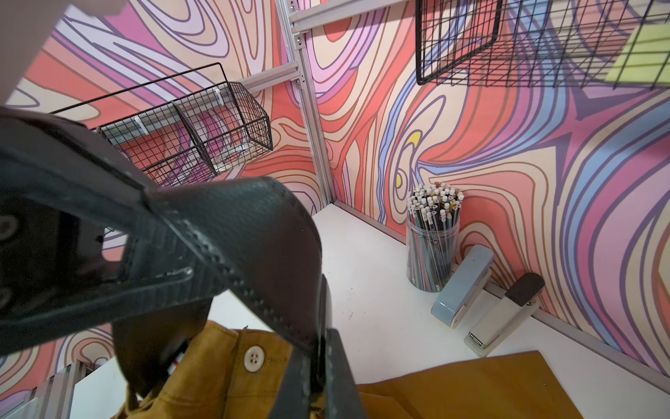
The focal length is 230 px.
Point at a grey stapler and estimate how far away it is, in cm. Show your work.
Pixel: (457, 295)
Edges: (440, 320), (490, 249)
Size in the image = √((490 - 440)² + (320 - 249)²) = 87 px
True size ≈ 15.2 cm
Depth = focal length · true size / size in the image = 230 · 15.2 / 87 = 40.2 cm
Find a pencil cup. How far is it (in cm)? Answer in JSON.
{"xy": [431, 246], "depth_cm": 40.5}
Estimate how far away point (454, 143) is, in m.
0.410
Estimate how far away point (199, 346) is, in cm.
14.1
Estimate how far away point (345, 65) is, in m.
0.510
